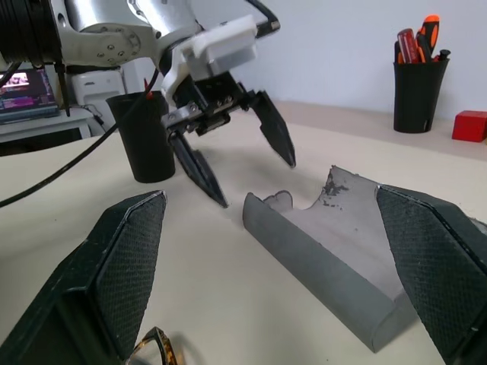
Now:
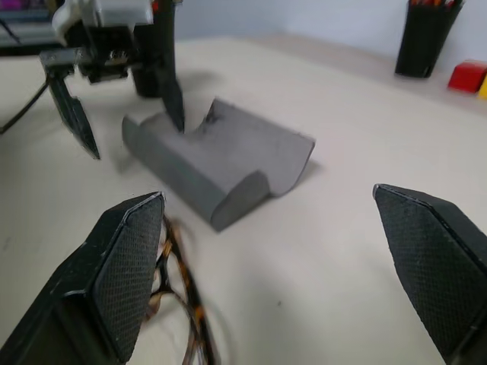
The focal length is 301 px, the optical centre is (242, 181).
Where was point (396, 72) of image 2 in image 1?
[395, 128]
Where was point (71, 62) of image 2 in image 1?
moved
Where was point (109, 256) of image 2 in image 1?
on the gripper
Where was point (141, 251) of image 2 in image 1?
on the gripper
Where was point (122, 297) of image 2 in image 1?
on the gripper
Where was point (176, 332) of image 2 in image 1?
out of view
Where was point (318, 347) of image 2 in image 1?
out of view
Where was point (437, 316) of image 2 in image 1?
on the gripper
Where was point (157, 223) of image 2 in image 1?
on the gripper
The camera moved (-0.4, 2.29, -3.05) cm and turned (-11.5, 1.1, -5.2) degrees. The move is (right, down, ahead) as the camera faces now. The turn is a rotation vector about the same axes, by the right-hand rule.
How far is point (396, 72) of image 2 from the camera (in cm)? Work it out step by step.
Same point in image 1: (395, 128)
Lens distortion: small
With the camera's turn undone = (395, 128) rotated by (11.5, -1.1, 5.2) degrees = (403, 78)
Parallax in x = 403 - 396 = 7 px, too small to triangulate
Depth by eye ~ 55.4 cm
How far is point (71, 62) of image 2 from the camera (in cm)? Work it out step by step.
Same point in image 1: it moved, so can't triangulate
Depth by eye ~ 24.1 cm
